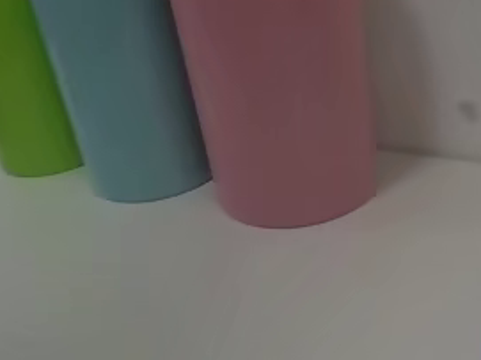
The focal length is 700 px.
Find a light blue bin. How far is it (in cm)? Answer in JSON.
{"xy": [110, 39], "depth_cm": 57.9}
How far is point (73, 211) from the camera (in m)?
0.68
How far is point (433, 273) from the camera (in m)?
0.48
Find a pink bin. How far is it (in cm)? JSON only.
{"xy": [274, 52], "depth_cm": 49.6}
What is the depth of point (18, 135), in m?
0.74
